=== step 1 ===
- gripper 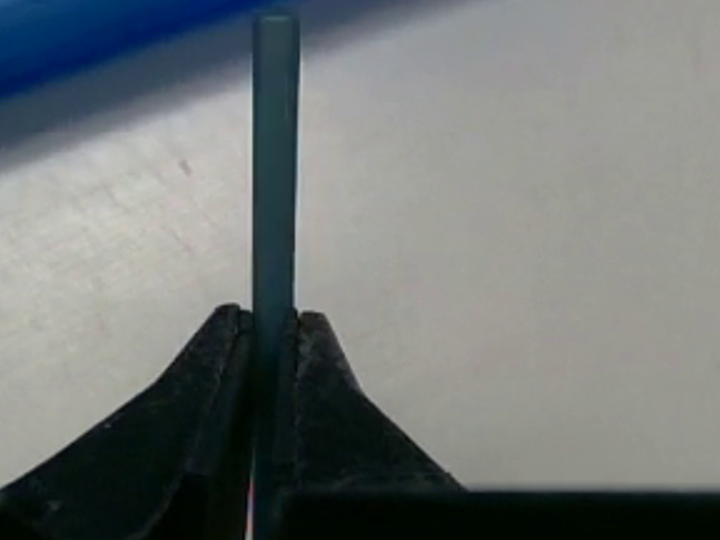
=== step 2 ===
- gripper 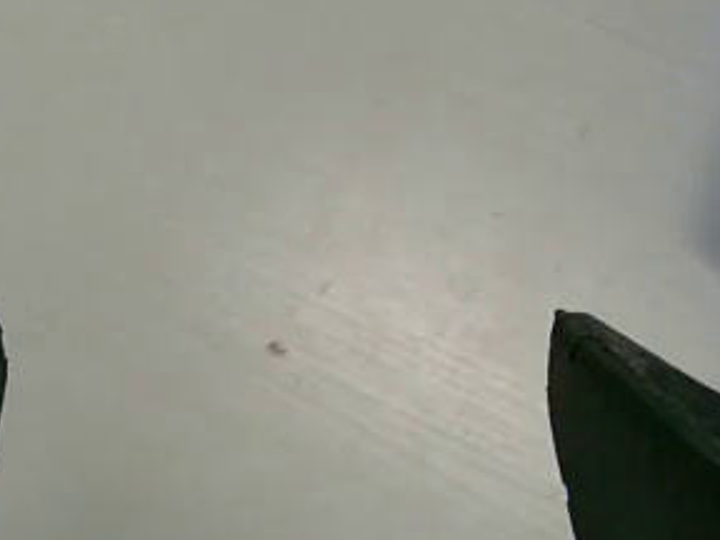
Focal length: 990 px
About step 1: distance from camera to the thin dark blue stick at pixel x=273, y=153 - 13.2 centimeters
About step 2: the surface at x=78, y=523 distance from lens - 35.6 centimeters
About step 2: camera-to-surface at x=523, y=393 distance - 37.9 centimeters
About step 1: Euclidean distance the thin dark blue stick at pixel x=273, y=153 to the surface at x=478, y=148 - 19.3 centimeters
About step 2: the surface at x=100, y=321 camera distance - 37.3 centimeters
